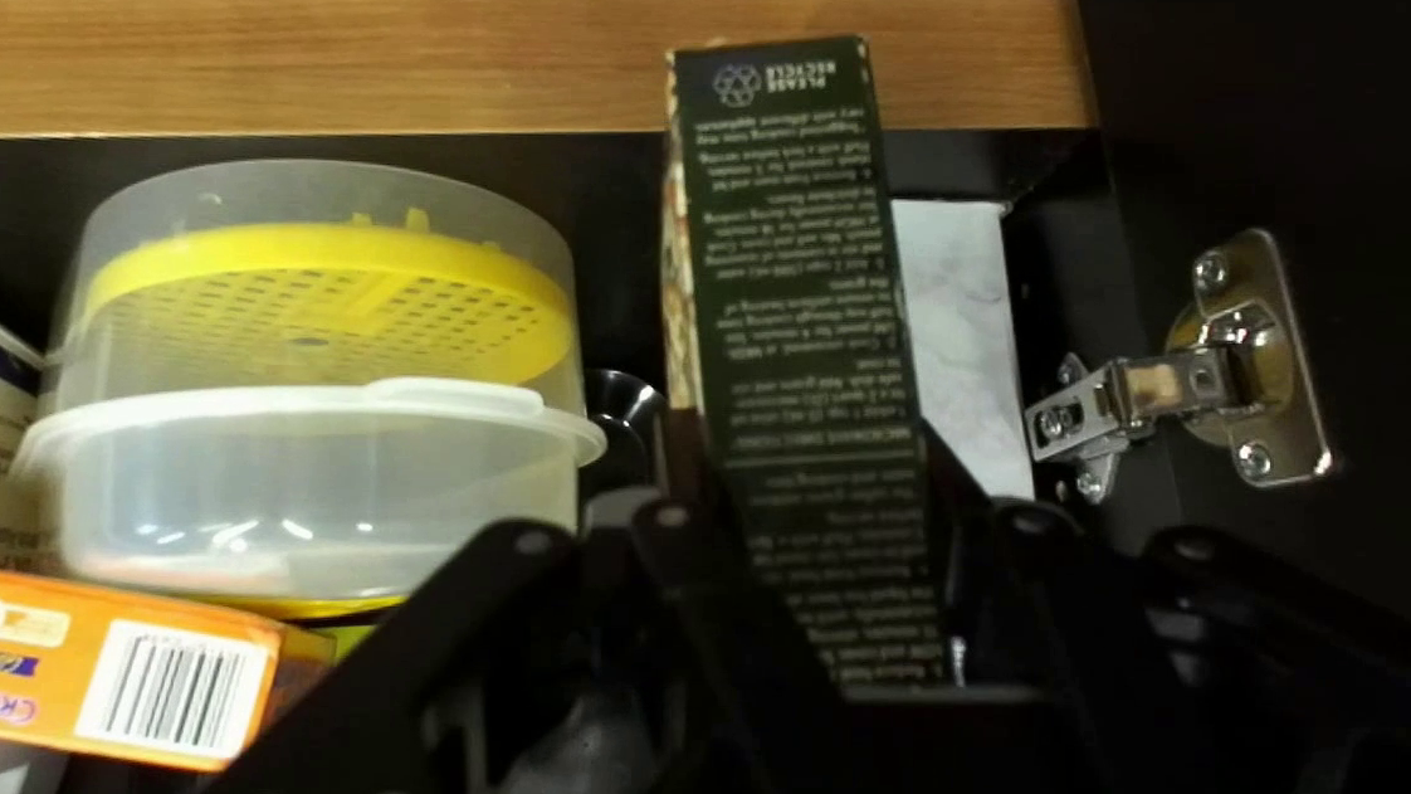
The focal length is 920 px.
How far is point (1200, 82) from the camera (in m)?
0.210
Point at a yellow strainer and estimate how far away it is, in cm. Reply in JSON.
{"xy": [330, 287], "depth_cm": 24.8}
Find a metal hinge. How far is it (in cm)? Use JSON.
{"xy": [1209, 376], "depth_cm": 20.7}
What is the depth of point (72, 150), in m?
0.240
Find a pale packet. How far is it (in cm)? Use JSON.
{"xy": [965, 336], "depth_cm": 27.7}
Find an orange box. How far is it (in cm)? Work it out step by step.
Pixel: (66, 657)
Endpoints: (65, 751), (91, 587)
Apparent size = sqrt((91 - 65)^2 + (751 - 587)^2) = 166 px
Real size ≈ 4.1 cm
Depth = focal length * real size / apparent size = 920 * 4.1 / 166 = 22.7 cm
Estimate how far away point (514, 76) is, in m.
0.249
